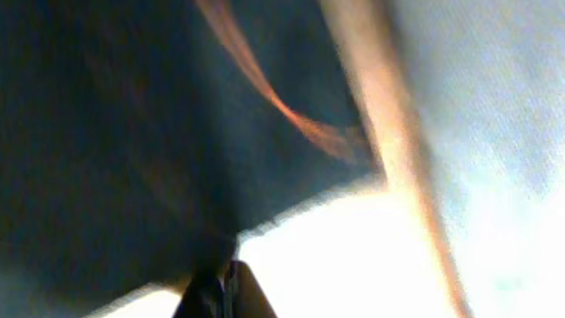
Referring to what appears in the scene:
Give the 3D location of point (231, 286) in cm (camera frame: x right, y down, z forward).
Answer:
(-0.9, 2.1, 8.6)

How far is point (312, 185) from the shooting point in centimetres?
9.6

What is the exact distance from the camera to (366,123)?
0.294 ft

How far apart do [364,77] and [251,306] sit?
4.1 cm

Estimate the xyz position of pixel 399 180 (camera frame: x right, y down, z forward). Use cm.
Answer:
(2.2, 0.4, 10.0)

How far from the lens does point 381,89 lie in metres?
0.085

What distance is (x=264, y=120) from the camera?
0.084m

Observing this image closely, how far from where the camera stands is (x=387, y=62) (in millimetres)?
81

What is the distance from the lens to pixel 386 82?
8.4 centimetres

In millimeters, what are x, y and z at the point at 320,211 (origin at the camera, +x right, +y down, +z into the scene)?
(7, 10, 100)

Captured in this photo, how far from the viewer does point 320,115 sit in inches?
3.41

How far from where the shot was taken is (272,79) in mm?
80

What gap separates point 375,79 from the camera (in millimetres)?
84
